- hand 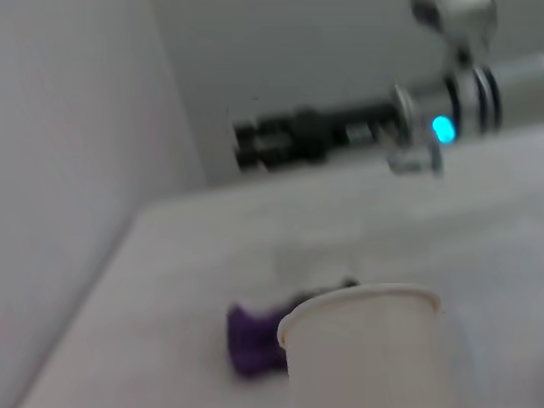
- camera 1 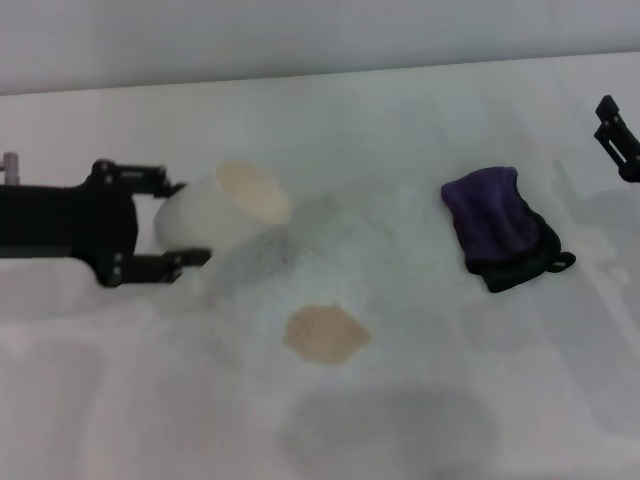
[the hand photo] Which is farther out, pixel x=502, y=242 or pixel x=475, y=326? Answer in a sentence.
I think pixel x=502, y=242.
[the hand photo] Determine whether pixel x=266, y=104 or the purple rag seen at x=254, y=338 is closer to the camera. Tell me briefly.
The purple rag seen at x=254, y=338, it seems.
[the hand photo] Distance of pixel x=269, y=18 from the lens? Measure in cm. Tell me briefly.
Maybe 93.6 cm.
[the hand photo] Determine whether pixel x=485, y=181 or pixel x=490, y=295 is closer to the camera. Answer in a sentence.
Pixel x=490, y=295 sits closer.
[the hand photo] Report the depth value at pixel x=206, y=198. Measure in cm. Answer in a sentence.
The depth is 77.8 cm.
